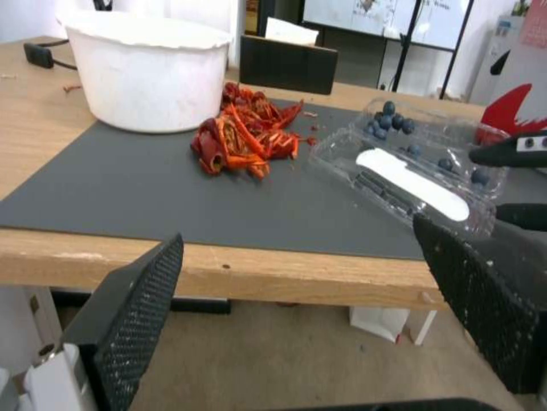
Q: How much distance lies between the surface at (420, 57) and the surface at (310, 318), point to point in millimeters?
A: 2431 mm
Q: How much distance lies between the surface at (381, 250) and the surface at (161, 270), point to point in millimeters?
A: 211 mm
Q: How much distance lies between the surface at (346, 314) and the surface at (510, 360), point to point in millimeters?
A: 1235 mm
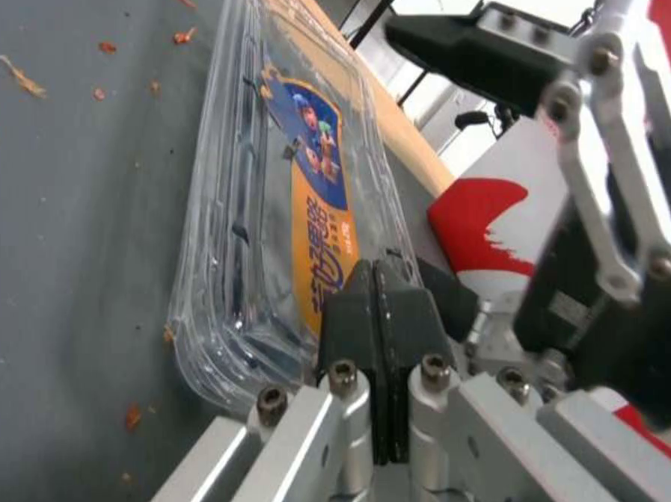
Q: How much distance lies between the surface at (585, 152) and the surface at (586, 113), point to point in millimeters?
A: 8 mm
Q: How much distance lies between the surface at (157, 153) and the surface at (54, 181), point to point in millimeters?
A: 42 mm
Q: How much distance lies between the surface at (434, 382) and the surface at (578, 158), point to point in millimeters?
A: 63 mm
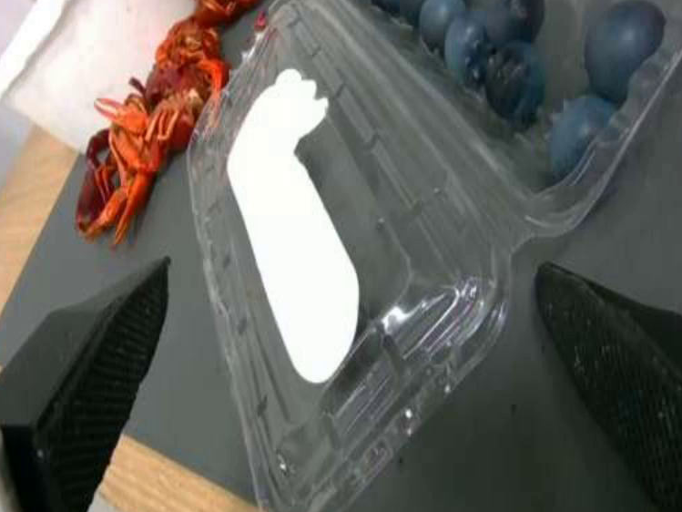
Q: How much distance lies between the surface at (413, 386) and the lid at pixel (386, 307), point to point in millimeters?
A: 24 mm
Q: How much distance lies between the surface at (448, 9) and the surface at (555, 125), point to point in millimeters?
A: 61 mm
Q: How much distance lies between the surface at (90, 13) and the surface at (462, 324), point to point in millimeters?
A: 352 mm
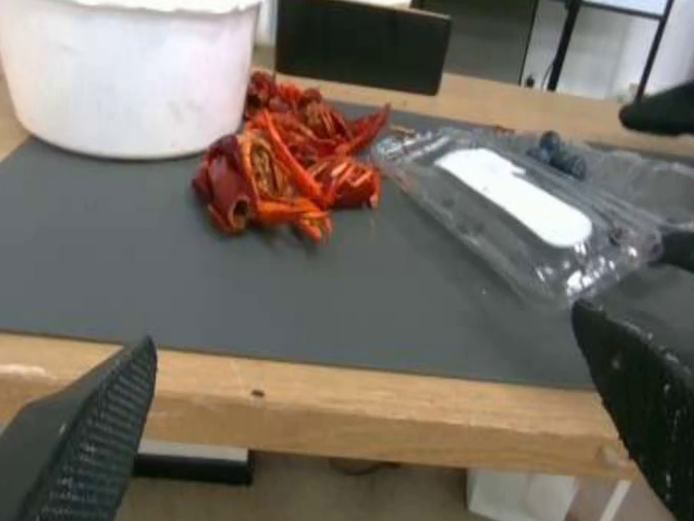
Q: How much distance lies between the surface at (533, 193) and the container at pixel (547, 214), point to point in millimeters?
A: 22 mm
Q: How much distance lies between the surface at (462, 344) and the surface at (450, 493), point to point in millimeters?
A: 1046 mm
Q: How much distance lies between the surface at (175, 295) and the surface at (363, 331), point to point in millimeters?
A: 100 mm
